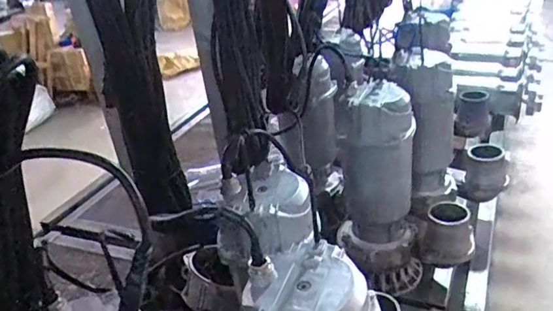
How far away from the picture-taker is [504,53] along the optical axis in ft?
5.624

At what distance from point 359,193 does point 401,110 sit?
16.0 centimetres

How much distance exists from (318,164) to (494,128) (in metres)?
0.635

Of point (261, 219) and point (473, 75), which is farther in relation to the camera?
point (473, 75)

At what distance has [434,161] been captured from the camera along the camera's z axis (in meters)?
1.009

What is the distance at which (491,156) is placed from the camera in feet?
3.356

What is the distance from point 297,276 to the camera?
1.580 ft

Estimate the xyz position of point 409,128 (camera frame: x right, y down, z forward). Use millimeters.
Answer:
(226, -46, 843)

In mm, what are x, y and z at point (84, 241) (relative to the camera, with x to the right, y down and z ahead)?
(-479, 215, 1238)

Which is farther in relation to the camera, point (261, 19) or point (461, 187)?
point (461, 187)

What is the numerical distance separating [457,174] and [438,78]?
9.99 inches

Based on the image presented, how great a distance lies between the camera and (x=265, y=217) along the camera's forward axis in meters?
0.586

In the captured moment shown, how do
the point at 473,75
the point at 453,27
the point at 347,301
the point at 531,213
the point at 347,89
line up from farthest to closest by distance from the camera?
the point at 531,213 → the point at 453,27 → the point at 473,75 → the point at 347,89 → the point at 347,301

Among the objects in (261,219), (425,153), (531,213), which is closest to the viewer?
(261,219)

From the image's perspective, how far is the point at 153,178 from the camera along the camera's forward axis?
0.594 metres

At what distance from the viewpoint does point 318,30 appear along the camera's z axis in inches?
46.45

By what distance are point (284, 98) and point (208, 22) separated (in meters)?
0.271

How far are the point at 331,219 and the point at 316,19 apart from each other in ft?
1.568

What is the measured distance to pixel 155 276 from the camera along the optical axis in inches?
39.34

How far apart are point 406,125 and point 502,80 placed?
2.967 feet

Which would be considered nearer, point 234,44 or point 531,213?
point 234,44

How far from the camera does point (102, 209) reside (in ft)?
4.794

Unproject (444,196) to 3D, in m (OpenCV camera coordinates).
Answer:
(0.358, 0.087, 1.059)
